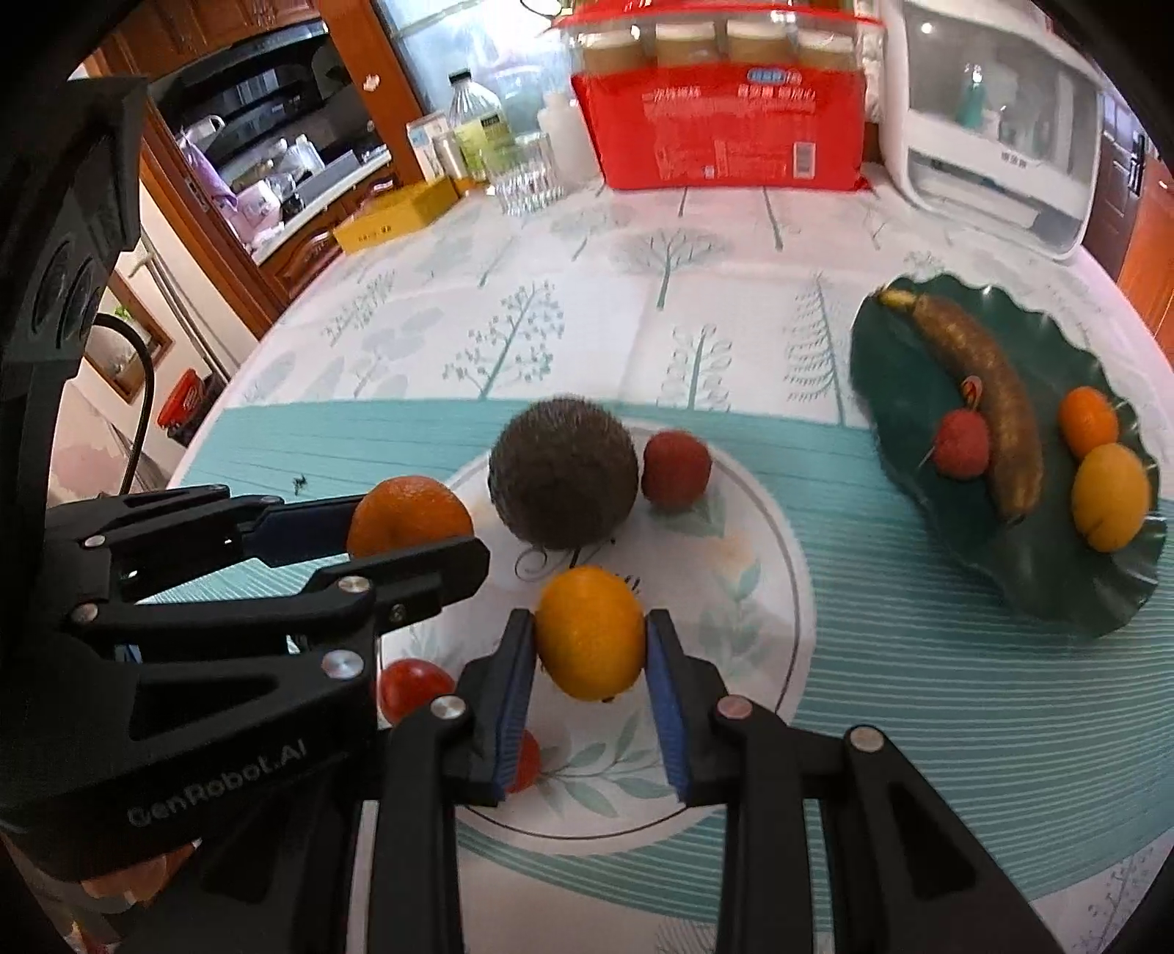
For an observer way out past the yellow-orange fruit at (591, 632) and the red lychee, facing the camera, which would be the background object, the yellow-orange fruit at (591, 632) or the red lychee?
Answer: The yellow-orange fruit
In a vertically flipped version of this photo, is the yellow box at (397, 213) on the right or left?
Answer: Left
Measuring x from the photo's centre, increasing to the right, is the yellow box at (397, 213)'s horizontal error positive or negative?
Answer: Negative
To bring the camera into contact with one of the yellow-orange fruit at (591, 632) or the red lychee, which needs more travel?
Answer: The red lychee
